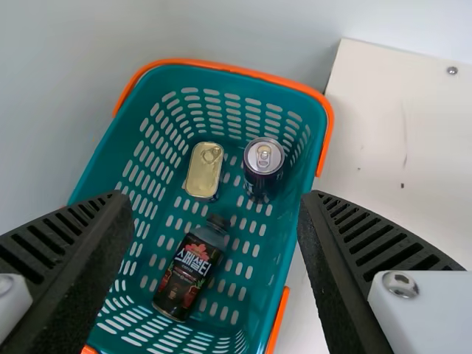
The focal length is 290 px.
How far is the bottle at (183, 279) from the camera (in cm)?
41.5
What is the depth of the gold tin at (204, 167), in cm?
52.0
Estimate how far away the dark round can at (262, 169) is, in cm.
39.4
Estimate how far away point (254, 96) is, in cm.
42.7
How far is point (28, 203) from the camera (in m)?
0.414
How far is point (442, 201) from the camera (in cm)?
36.2
